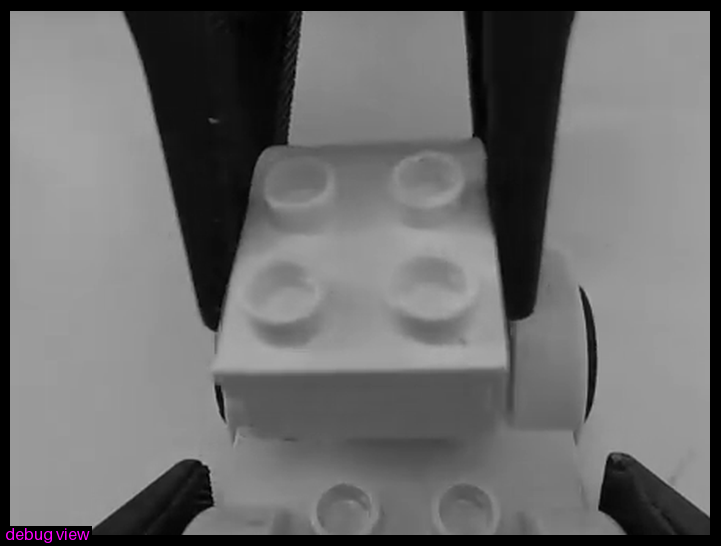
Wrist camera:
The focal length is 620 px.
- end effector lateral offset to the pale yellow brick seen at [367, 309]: 0.004 m left
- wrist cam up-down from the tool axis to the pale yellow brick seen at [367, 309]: 0.036 m up
